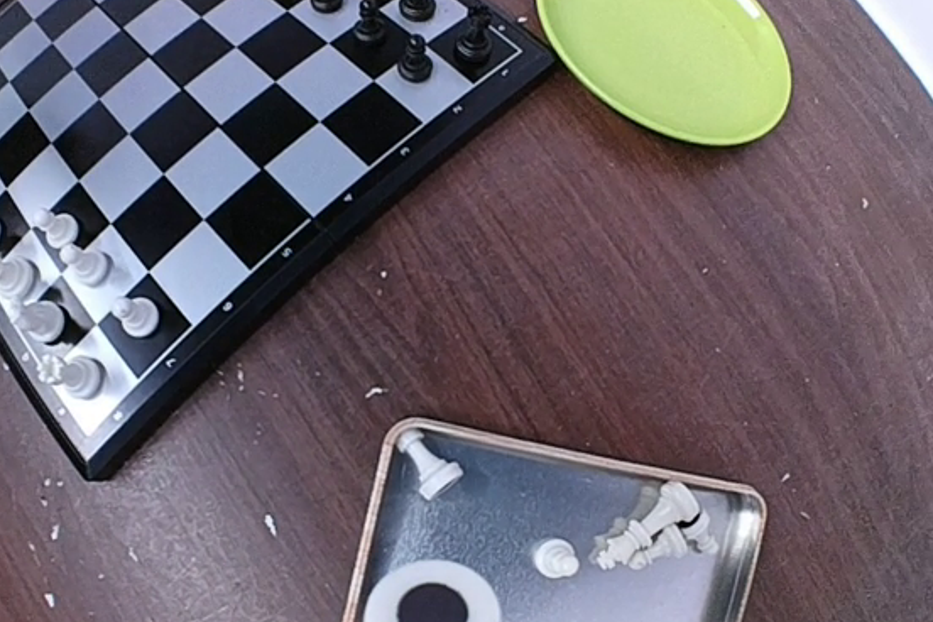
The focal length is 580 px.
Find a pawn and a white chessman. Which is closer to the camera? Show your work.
Pawn: at (413, 66), depth ≈ 23.1 cm
White chessman: at (440, 475), depth ≈ 20.8 cm
Comparison: 20.8 < 23.1
Answer: white chessman
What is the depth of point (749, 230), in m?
0.25
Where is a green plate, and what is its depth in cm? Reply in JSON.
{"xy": [649, 24], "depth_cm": 26.5}
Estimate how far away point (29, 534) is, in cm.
20.8
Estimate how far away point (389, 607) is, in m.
0.07
